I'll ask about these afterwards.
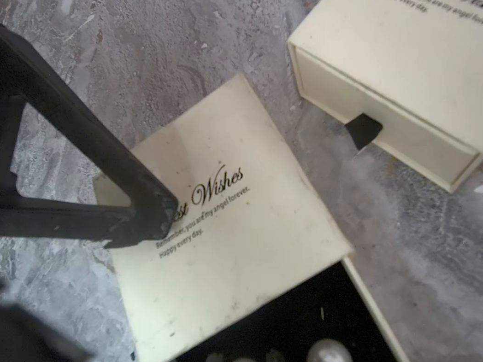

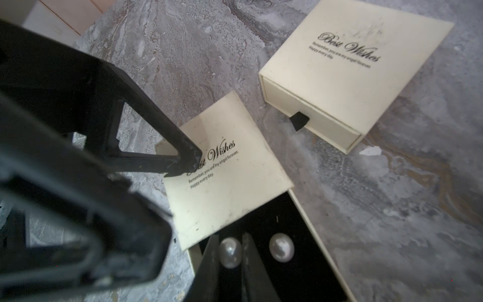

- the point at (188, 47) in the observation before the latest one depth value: 19 centimetres
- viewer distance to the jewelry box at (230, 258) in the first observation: 10 centimetres
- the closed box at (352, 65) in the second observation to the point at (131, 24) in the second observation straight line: 34 centimetres
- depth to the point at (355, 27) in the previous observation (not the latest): 12 centimetres
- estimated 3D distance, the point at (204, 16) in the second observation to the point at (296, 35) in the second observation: 16 centimetres
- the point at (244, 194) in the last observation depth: 10 centimetres
